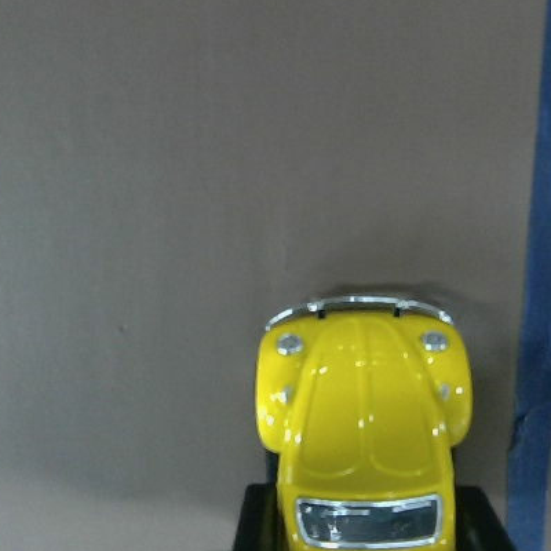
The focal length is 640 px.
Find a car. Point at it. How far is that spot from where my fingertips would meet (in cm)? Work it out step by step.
Where the fingertips would meet: at (363, 523), depth: about 16.0 cm
Car: at (362, 389), depth: about 14.0 cm
Ahead = object depth - fingertip depth = 14.0 - 16.0 = -2.0 cm
Right of the fingertips: about -0.2 cm
Down from the fingertips: about -3.7 cm
Straight-line distance = sqrt(ahead^2 + right^2 + down^2) = sqrt((-2.0)^2 + (-0.2)^2 + (-3.7)^2) = 4.2 cm
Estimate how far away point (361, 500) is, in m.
0.131
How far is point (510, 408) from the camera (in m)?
0.162
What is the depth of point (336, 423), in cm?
13.7
